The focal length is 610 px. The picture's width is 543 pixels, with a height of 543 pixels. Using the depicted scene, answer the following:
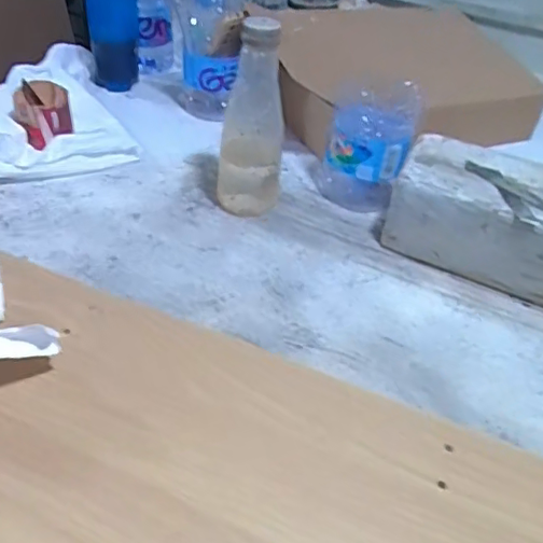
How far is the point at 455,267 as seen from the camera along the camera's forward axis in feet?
2.248

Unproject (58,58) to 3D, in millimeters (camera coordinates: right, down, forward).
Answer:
(-356, -356, 986)

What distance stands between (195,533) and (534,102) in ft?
2.663

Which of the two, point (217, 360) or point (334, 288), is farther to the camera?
point (334, 288)

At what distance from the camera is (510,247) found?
639 mm

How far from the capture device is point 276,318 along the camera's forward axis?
0.615 metres

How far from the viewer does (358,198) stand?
30.27 inches

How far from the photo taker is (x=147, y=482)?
1.299 feet

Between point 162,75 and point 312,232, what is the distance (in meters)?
0.511

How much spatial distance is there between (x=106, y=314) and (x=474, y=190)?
1.299 feet

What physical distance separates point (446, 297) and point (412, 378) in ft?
0.411

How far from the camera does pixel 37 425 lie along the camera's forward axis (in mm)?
414

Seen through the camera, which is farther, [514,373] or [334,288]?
[334,288]

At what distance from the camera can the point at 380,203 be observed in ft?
2.490

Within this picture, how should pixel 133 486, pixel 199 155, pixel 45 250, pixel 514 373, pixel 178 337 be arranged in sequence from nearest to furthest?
pixel 133 486 → pixel 178 337 → pixel 514 373 → pixel 45 250 → pixel 199 155

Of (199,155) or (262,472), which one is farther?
(199,155)

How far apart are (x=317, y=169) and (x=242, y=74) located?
228 millimetres

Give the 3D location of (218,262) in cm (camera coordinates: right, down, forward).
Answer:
(-5.9, -1.0, 66.9)

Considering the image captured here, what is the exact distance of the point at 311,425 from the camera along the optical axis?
443mm

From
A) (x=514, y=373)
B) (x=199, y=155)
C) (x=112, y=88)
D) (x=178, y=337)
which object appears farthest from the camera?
(x=112, y=88)

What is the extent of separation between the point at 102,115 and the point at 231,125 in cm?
32.8

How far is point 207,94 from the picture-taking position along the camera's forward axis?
913 mm

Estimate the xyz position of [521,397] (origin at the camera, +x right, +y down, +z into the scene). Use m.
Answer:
(0.226, 0.113, 0.568)
